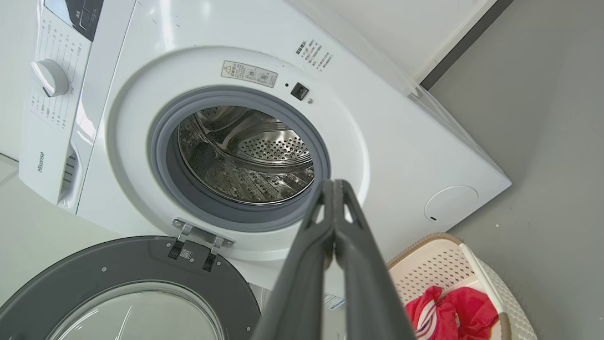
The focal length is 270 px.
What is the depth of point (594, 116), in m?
0.507
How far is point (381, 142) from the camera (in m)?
0.480
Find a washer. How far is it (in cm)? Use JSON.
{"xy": [187, 162], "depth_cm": 61.0}
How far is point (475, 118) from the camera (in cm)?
76.8
